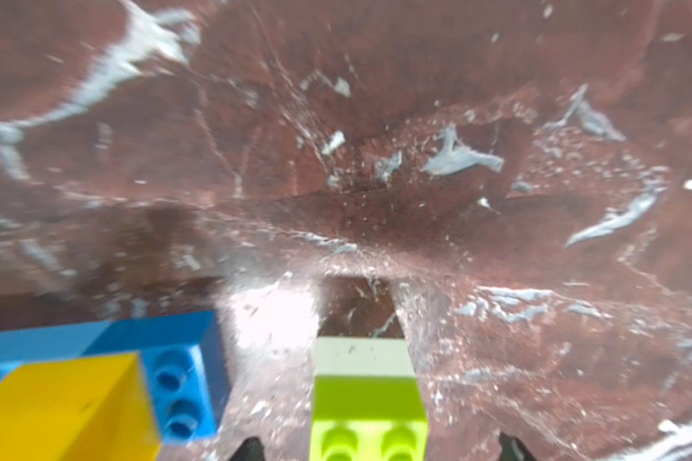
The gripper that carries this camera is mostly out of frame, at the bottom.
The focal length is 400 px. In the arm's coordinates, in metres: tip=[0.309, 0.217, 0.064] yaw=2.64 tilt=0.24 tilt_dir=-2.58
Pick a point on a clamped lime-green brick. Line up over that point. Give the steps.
Clamped lime-green brick: at (367, 419)
Where the gripper would land: (377, 412)
Gap right in the image ≈ -0.004 m
Gap up in the image ≈ 0.000 m
Image right, in the arm's axes = (cos(yaw), sin(yaw)) = (cos(2.64), sin(2.64)) = (-0.877, 0.481)
Image up, in the arm's axes = (-sin(yaw), cos(yaw)) = (-0.481, -0.877)
Move = gap right · image right + gap up · image up = -0.004 · (-0.877, 0.481) + 0.000 · (-0.481, -0.877) = (0.004, -0.002) m
Goal = tip + move = (0.309, 0.217) + (0.004, -0.002) = (0.313, 0.215) m
Length of the move = √(0.004² + (-0.002)²) = 0.004 m
Already lined up (within 0.02 m)? 0.004 < 0.02, so yes
